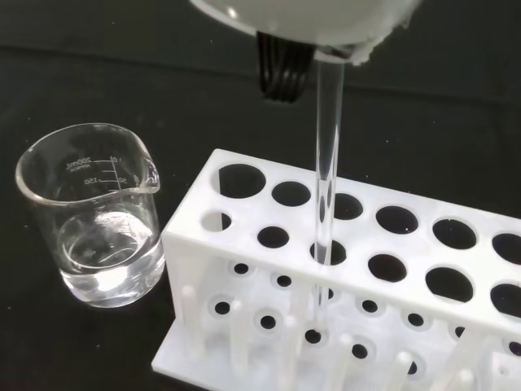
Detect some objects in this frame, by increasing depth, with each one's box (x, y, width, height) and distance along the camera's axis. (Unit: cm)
- white test tube rack: [152, 150, 369, 241], 22.8 cm
- glass beaker: [15, 123, 149, 185], 32.5 cm

